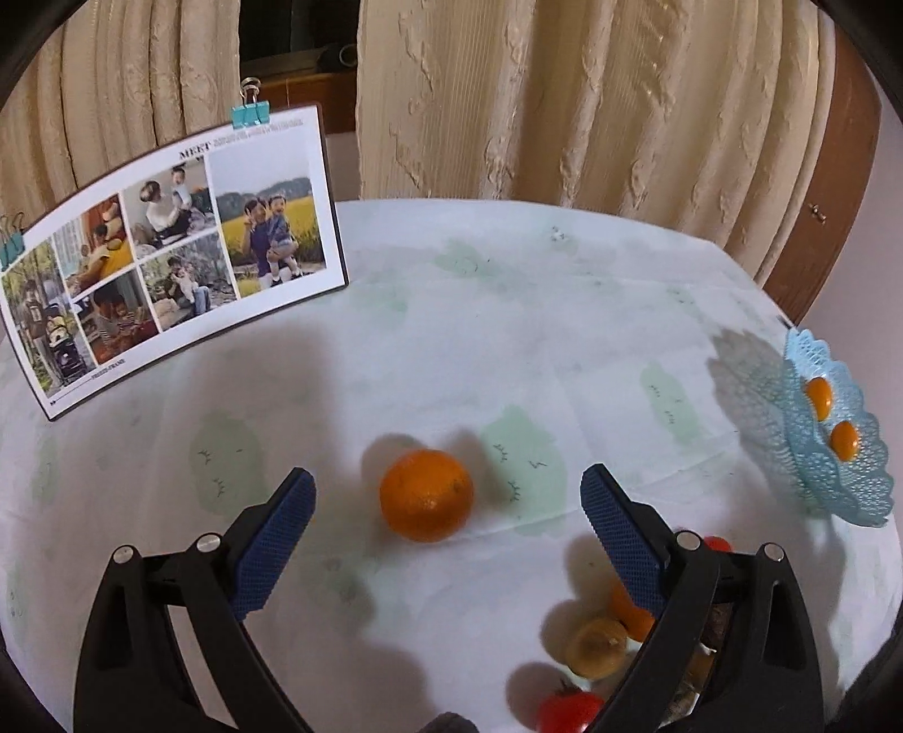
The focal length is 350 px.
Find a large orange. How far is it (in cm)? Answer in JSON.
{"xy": [426, 495], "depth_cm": 12.3}
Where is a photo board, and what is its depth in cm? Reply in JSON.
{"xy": [169, 260], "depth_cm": 16.4}
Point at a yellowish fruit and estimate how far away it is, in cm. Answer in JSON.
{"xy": [596, 645], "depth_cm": 9.3}
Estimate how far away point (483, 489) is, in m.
0.157
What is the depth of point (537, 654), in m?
0.105
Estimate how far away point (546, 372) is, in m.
0.208
